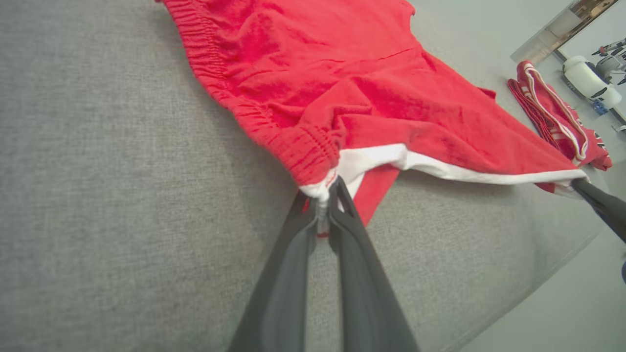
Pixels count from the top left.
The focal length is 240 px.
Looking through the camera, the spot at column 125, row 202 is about 4 in away.
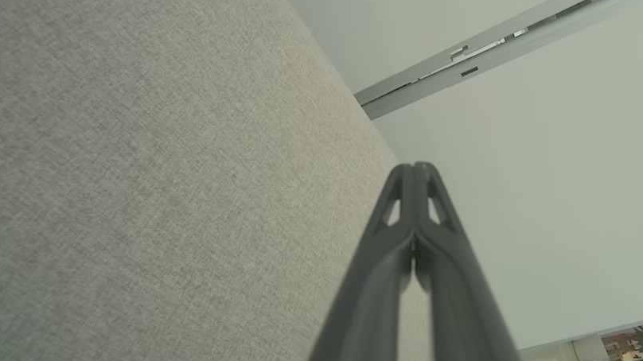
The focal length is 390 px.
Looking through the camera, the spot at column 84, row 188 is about 7 in away.
